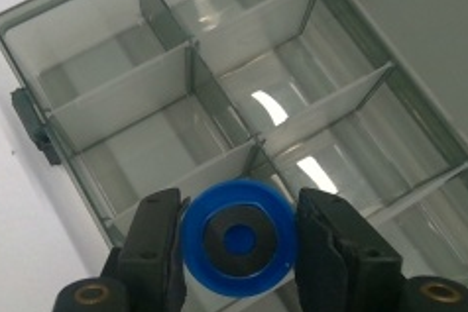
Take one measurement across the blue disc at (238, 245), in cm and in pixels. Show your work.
Actual span ≈ 2.4 cm
Opposite edges: (238, 181), (238, 295)
Span in pixels = 295 - 181 = 114 px
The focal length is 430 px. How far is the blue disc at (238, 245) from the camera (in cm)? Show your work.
Depth = focal length · actual span / span in pixels = 430 · 2.4 / 114 = 9.1 cm
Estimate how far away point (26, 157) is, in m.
0.199
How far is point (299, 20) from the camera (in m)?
0.201
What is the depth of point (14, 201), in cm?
19.4
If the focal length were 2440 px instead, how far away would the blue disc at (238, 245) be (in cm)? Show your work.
Depth = focal length · actual span / span in pixels = 2440 · 2.4 / 114 = 51.4 cm
